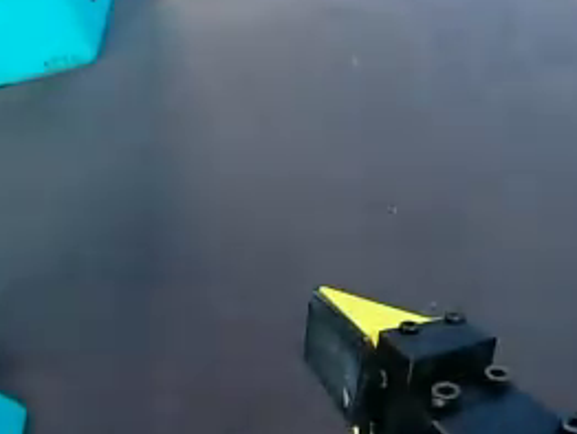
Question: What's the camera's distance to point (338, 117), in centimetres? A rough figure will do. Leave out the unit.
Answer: 42

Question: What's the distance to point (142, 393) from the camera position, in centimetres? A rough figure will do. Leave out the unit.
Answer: 29

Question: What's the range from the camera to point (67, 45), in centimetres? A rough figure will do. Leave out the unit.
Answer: 48

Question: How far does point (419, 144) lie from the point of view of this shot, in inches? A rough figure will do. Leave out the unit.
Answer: 15

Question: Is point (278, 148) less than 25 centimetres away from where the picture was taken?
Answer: no

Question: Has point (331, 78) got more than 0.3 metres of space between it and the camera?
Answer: yes

